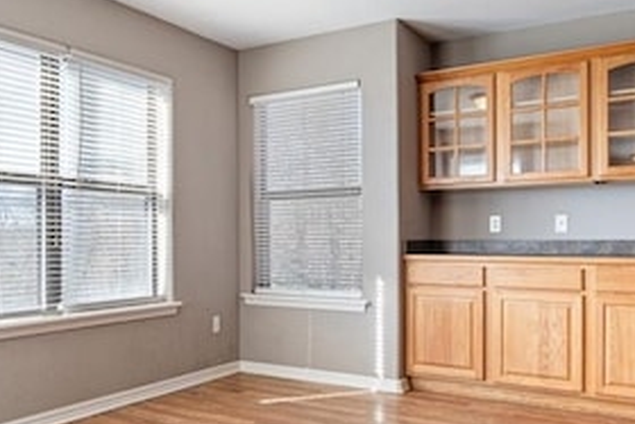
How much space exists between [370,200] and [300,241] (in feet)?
2.11

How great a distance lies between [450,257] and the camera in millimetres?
4548

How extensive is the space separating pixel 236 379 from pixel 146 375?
2.74 feet

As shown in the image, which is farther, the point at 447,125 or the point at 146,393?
the point at 447,125

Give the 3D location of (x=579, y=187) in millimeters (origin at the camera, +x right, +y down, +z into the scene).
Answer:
(1711, -143, 4847)

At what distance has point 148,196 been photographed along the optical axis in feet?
14.1

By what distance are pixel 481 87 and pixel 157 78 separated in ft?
7.25

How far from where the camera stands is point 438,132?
4949mm

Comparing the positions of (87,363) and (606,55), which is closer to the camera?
(87,363)

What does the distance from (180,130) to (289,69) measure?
1.00m

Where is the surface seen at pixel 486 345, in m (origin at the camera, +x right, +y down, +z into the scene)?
(1.05, 0.88, 4.44)

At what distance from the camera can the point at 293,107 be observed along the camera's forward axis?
505 centimetres

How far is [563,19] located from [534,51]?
251 millimetres

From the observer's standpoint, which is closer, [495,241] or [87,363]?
[87,363]

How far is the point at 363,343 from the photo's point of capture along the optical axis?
465 cm

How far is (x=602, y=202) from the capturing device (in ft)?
15.8

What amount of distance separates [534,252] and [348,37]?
6.34 ft

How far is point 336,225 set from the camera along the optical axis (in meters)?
4.83

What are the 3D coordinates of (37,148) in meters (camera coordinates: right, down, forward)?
(-1.55, -0.35, 3.43)

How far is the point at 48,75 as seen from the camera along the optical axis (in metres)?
3.53

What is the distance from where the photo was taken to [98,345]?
3.76 m
